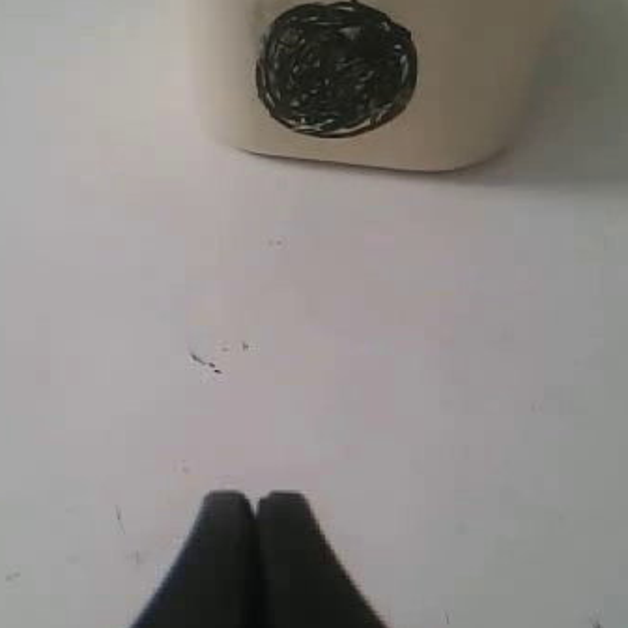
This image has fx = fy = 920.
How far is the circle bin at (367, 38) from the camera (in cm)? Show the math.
Actual size ≈ 14.9 cm
Edge pixels: (187, 38), (544, 38)
Size in pixels = 544 - 187 = 357 px
Depth = focal length × actual size / size in pixels = 920 × 14.9 / 357 = 38.4 cm
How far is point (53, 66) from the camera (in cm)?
50.1
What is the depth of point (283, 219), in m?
0.400
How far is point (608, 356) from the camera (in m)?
0.339
